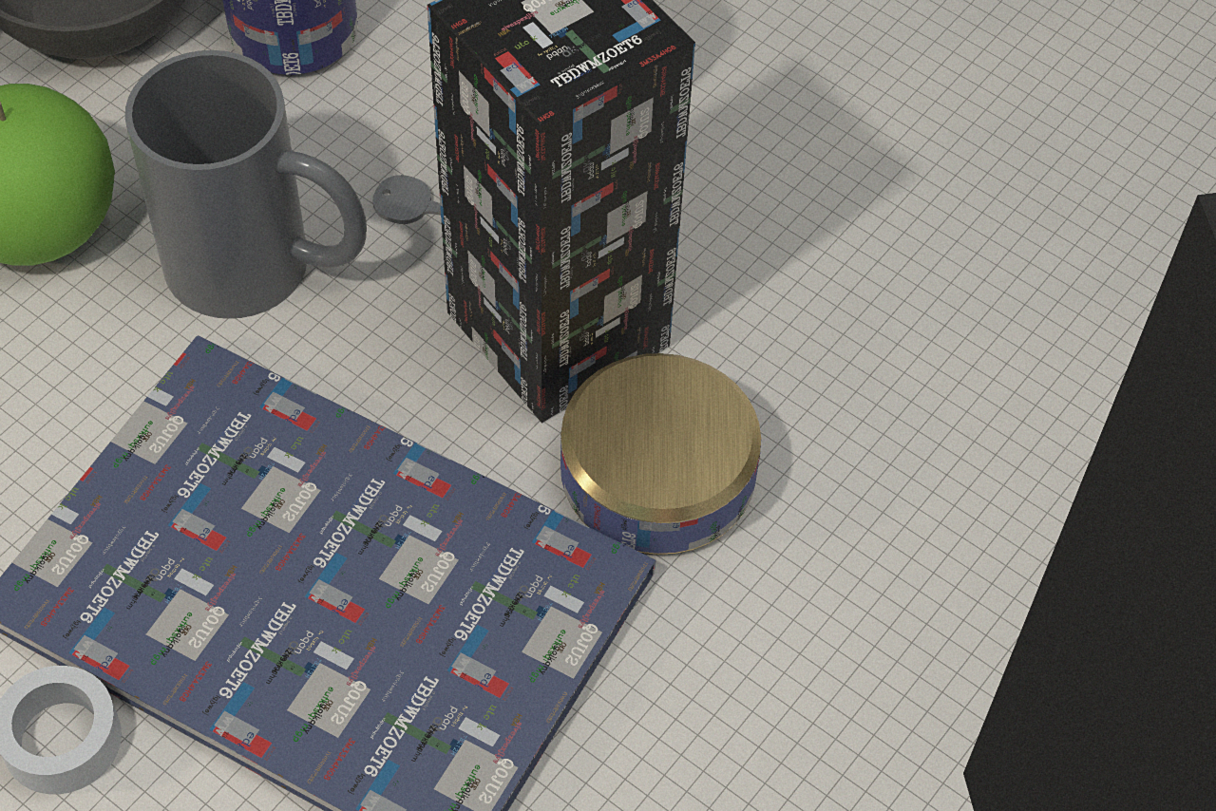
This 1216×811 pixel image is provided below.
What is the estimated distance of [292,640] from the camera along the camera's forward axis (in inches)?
33.99

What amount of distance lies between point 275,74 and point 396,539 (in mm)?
281

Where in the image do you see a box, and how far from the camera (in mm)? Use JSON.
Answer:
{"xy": [560, 181], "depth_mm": 806}

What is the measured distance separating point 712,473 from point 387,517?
139mm

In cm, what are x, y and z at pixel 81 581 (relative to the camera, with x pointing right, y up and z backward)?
(-21.7, -7.3, -87.6)

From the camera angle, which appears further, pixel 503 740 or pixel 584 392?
pixel 584 392

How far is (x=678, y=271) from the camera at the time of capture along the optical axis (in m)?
0.987

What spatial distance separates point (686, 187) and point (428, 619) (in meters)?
0.265

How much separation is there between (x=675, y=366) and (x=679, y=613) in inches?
4.24

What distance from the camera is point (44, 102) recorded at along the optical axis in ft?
3.082

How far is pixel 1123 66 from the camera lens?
106.4 cm

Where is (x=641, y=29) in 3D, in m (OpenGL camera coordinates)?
(0.013, 0.141, -0.797)

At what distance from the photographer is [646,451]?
0.890m

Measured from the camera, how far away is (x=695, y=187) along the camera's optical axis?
101.4 centimetres

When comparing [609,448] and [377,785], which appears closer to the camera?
[377,785]

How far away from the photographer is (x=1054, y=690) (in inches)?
23.86

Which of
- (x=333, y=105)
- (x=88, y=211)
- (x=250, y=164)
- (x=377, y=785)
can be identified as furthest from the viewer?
(x=333, y=105)

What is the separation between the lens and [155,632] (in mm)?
864
